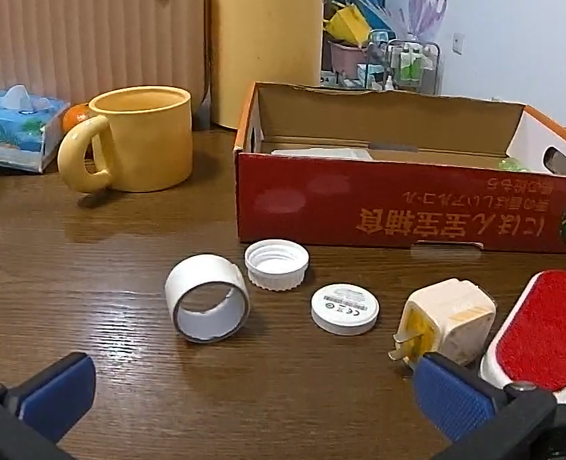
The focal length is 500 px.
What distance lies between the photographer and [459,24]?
181.6cm

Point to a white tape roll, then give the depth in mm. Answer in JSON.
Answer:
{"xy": [206, 307], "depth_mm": 286}

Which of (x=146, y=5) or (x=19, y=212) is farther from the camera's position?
(x=146, y=5)

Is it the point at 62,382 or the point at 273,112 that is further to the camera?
the point at 273,112

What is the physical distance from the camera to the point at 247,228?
1.179 ft

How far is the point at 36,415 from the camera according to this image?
0.314ft

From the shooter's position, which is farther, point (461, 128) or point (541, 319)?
point (461, 128)

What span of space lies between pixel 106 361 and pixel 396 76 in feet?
6.559

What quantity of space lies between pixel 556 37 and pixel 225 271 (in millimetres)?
1348

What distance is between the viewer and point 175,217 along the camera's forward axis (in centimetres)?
39.6

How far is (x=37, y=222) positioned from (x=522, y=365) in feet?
1.199

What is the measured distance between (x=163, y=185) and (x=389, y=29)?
2.193 metres

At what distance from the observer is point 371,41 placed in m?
2.267

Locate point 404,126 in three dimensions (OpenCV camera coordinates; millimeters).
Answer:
(137, -117, 548)

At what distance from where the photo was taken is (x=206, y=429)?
21.9 cm

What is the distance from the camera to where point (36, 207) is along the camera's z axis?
404 millimetres

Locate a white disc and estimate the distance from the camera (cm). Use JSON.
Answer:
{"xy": [345, 310], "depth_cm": 28.7}

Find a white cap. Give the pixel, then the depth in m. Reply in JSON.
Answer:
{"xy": [277, 263], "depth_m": 0.321}

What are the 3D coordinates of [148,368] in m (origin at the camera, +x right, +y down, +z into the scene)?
(-0.070, 0.073, 0.251)

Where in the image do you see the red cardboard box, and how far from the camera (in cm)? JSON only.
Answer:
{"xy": [427, 206], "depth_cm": 34.8}

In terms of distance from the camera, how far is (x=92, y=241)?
14.15 inches

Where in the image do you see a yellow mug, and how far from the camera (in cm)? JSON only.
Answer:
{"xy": [135, 149], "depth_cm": 41.3}

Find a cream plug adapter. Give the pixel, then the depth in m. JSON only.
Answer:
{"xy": [448, 328], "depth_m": 0.234}
